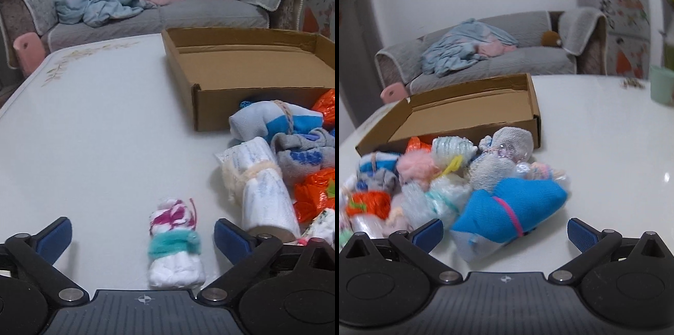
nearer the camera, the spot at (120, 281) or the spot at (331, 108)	The spot at (120, 281)
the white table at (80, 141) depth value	24.3 centimeters
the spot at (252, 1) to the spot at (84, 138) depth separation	86.5 centimeters
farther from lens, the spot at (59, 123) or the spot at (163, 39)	The spot at (163, 39)
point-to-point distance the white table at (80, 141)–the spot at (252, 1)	141.0 centimeters
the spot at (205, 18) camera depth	102.4 centimeters
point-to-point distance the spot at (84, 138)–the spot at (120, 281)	16.0 centimeters
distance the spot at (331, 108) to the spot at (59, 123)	30.5 centimeters
